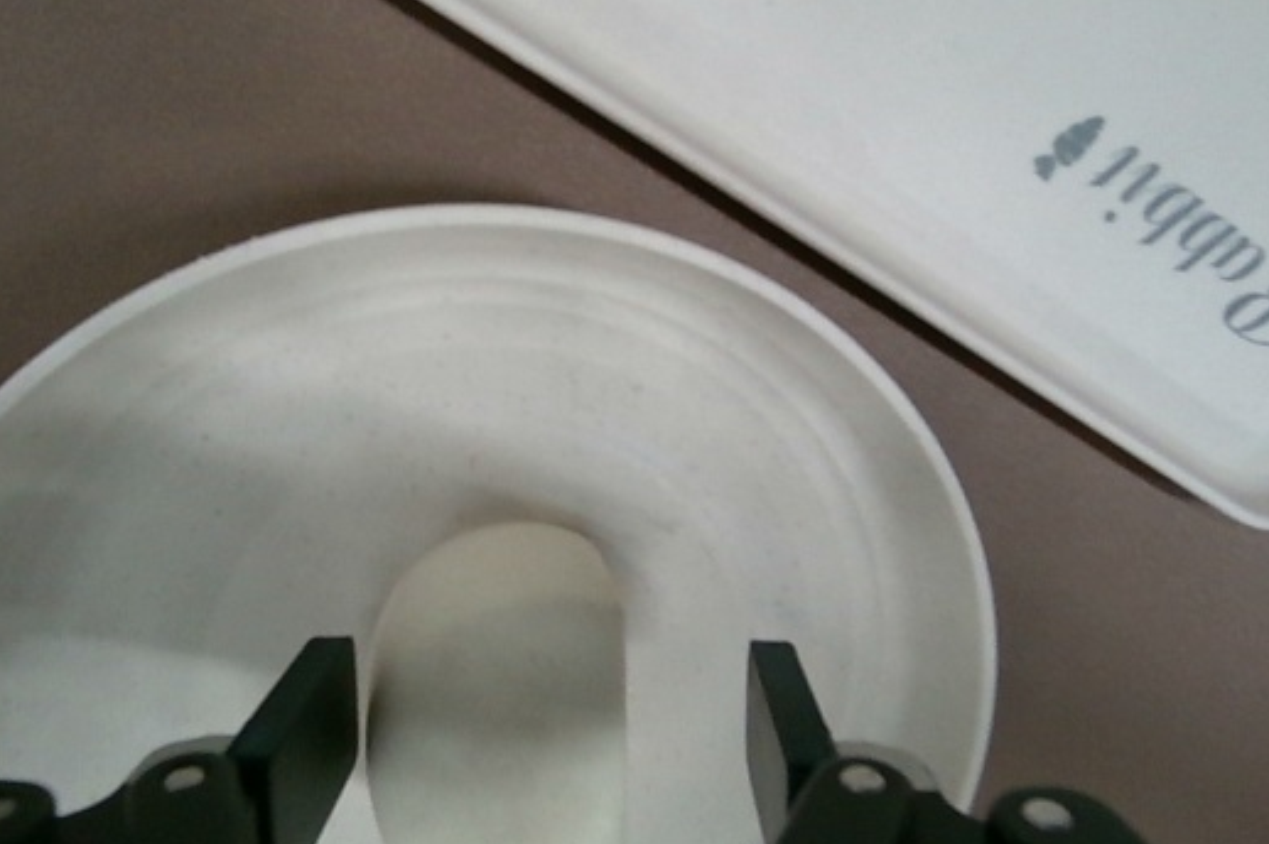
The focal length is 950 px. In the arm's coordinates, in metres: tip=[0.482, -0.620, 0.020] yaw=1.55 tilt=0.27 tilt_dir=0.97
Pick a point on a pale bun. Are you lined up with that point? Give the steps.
Pale bun: at (506, 717)
Where the gripper would land: (549, 718)
Offset right in the picture ≈ -0.008 m
Offset up in the picture ≈ 0.009 m
Picture right, in the arm's axes = (cos(yaw), sin(yaw)) = (cos(1.55), sin(1.55)) = (0.021, 1.000)
Picture up, in the arm's axes = (-sin(yaw), cos(yaw)) = (-1.000, 0.021)
Move = offset right × picture right + offset up × picture up = -0.008 × (0.021, 1.000) + 0.009 × (-1.000, 0.021) = (-0.009, -0.008) m
Goal = tip + move = (0.482, -0.620) + (-0.009, -0.008) = (0.473, -0.628) m
Distance to move = √((-0.009)² + (-0.008)²) = 0.012 m
Lined up (within 0.02 m)? 0.012 < 0.02, so yes
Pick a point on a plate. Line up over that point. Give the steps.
Plate: at (310, 398)
Where the gripper would land: (549, 718)
Offset right in the picture ≈ -0.035 m
Offset up in the picture ≈ 0.056 m
Picture right, in the arm's axes = (cos(yaw), sin(yaw)) = (cos(1.55), sin(1.55)) = (0.021, 1.000)
Picture up, in the arm's axes = (-sin(yaw), cos(yaw)) = (-1.000, 0.021)
Move = offset right × picture right + offset up × picture up = -0.035 × (0.021, 1.000) + 0.056 × (-1.000, 0.021) = (-0.057, -0.034) m
Goal = tip + move = (0.482, -0.620) + (-0.057, -0.034) = (0.425, -0.654) m
Distance to move = √((-0.057)² + (-0.034)²) = 0.066 m
Lined up before the move (within 0.02 m)? 0.066 ≥ 0.02, so no
